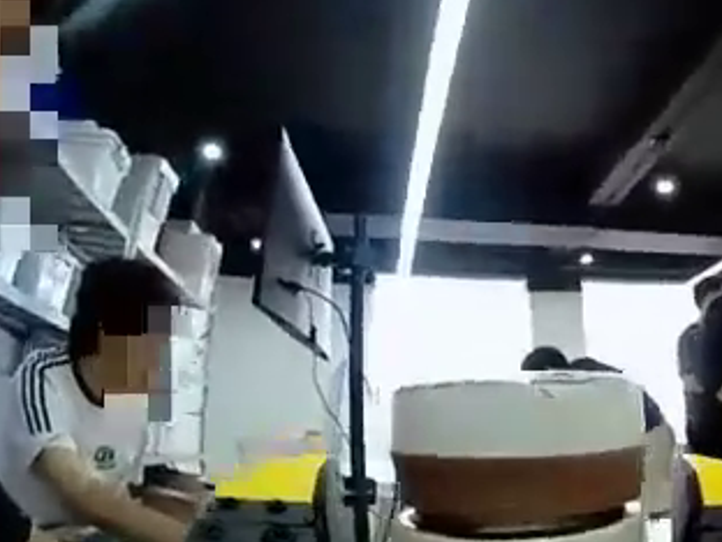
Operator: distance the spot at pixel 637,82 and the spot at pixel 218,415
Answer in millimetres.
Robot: 4150mm
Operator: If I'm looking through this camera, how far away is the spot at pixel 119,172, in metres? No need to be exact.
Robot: 2.04m
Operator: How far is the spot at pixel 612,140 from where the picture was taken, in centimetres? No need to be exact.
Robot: 292cm
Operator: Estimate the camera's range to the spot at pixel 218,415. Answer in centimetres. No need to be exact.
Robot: 413cm
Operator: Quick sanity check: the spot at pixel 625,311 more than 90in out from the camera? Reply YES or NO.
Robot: YES
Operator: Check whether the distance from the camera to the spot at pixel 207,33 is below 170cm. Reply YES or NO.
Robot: NO
